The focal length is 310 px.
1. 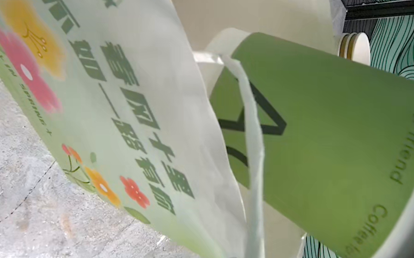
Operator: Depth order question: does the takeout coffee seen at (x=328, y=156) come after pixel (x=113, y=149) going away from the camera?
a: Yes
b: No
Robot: b
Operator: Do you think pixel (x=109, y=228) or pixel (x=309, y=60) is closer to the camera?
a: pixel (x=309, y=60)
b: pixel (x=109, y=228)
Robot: a
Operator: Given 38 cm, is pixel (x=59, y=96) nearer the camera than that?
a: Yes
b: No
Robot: a
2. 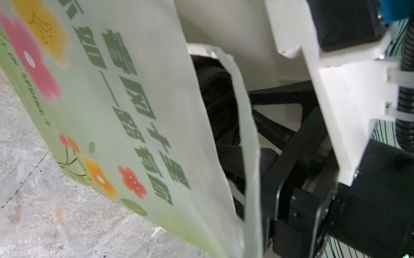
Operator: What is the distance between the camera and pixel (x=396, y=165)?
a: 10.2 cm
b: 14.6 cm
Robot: b
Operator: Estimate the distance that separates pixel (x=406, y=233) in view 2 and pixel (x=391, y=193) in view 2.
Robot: 1.6 cm.
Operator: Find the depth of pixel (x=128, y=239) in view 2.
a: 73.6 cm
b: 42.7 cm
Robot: b
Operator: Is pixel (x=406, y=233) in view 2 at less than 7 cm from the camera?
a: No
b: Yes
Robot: a
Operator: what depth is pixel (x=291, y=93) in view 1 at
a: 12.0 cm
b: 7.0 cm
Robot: a
